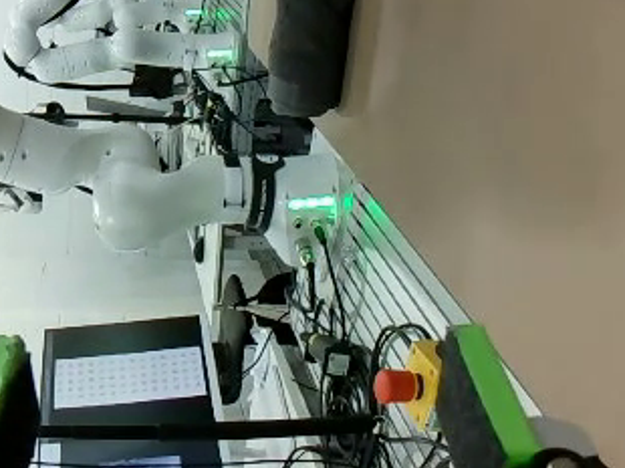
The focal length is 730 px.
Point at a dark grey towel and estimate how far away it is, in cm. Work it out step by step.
Location: (315, 9)
Endpoints: (275, 11), (351, 19)
Size in the image = sqrt((351 - 275)^2 + (19 - 11)^2) = 76 px
True size: about 7.9 cm
Distance = focal length * true size / size in the image = 730 * 7.9 / 76 = 75.9 cm
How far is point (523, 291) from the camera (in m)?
0.420
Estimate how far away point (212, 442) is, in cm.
134.4
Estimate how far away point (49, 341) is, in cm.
153.5
